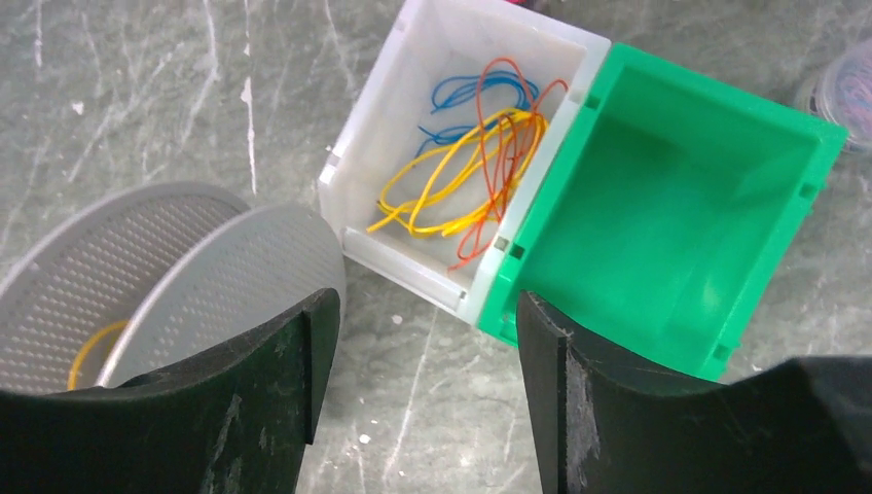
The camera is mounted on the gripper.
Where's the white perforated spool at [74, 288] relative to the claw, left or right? left
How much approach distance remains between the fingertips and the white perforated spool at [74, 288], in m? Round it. about 0.03 m
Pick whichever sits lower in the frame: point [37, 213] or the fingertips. the fingertips
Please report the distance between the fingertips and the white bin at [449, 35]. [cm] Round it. about 22 cm
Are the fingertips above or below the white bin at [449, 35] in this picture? below
